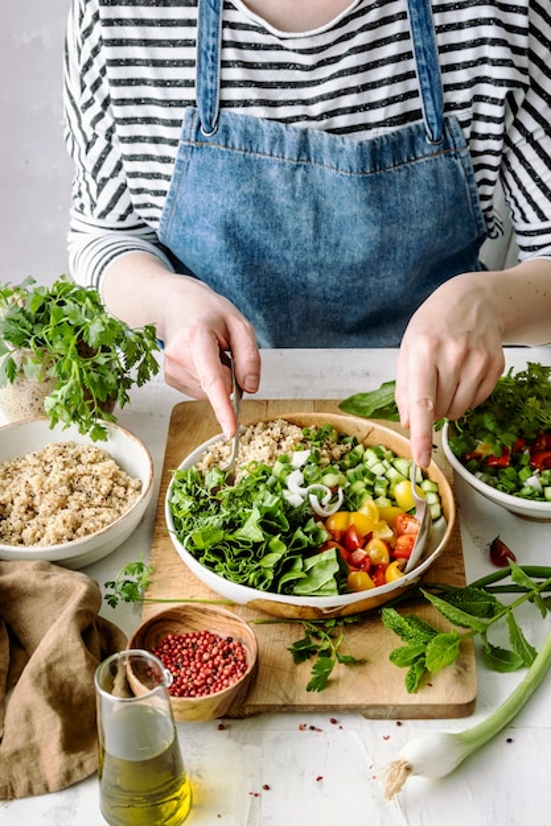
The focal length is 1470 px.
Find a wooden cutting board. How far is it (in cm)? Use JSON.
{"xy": [275, 637], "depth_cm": 137.0}
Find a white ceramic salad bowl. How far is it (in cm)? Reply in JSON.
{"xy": [334, 601], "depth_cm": 134.5}
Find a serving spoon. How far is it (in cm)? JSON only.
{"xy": [237, 408], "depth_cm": 150.4}
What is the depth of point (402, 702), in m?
1.307
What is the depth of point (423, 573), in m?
1.385
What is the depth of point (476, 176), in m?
1.695
